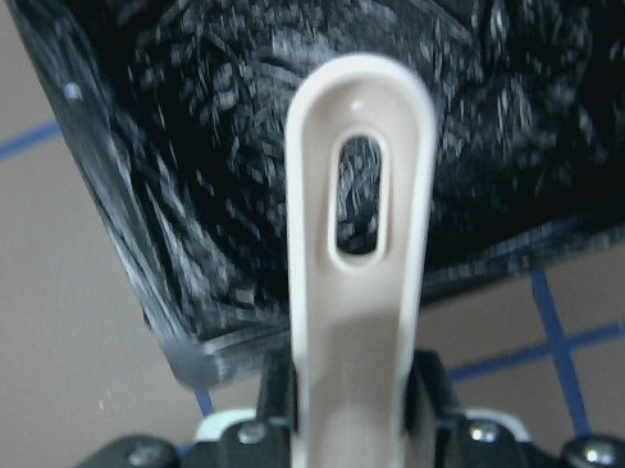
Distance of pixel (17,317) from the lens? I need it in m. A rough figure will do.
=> 0.40
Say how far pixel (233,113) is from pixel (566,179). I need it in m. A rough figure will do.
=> 0.18
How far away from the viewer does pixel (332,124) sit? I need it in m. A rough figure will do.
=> 0.13
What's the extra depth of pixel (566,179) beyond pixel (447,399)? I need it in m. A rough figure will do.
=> 0.19
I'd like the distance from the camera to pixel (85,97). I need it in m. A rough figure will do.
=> 0.30
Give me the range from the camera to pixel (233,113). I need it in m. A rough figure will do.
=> 0.33
